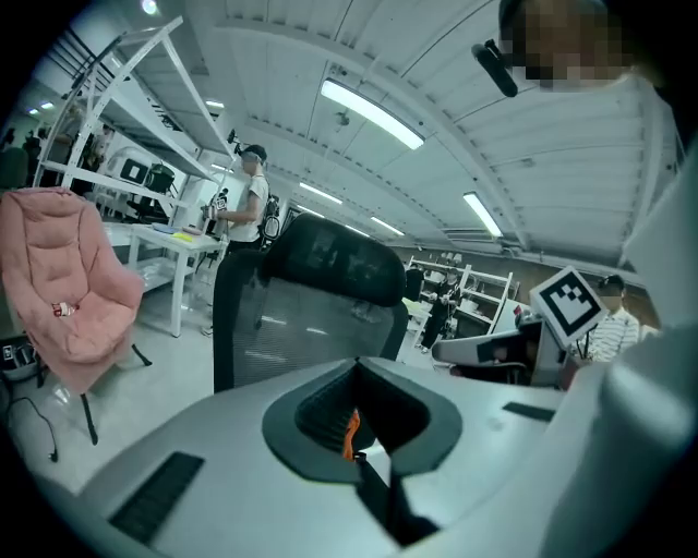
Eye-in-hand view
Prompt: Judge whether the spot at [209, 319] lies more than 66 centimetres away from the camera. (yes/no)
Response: yes

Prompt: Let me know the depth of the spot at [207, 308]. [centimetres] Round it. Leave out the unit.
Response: 163

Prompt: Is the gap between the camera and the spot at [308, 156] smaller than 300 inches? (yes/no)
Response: yes

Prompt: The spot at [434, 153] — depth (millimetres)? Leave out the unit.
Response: 1877

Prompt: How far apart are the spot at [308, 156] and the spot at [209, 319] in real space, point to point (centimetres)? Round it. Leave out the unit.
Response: 352

